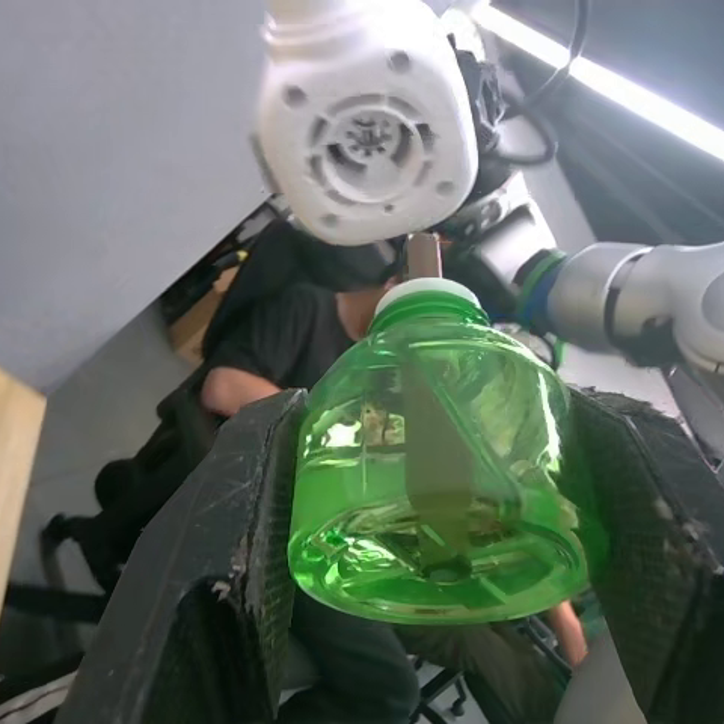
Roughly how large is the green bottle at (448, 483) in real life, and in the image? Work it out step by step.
Real size ~ 6.0 cm
Edge pixels: (445, 622), (454, 282)
Size in the image = sqrt((454 - 445)**2 + (622 - 282)**2) = 340 px
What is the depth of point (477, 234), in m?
0.331
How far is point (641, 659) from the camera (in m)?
0.071
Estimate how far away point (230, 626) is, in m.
0.061
